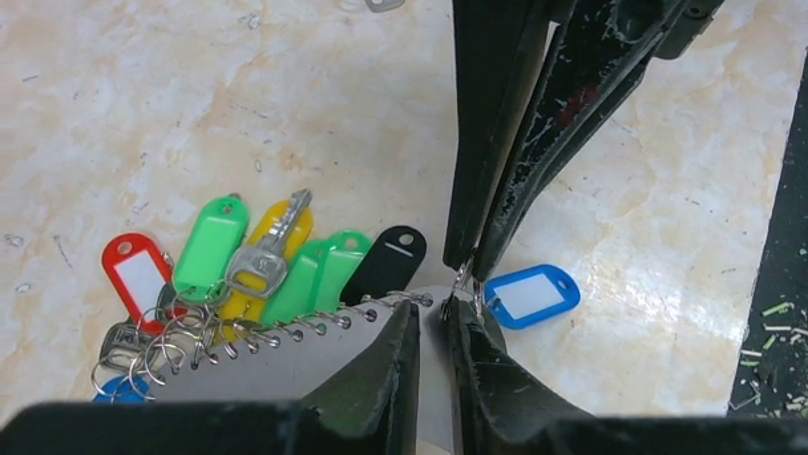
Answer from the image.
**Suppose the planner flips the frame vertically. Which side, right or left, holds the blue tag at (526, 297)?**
right

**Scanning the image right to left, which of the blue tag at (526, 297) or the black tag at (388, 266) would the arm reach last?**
the black tag

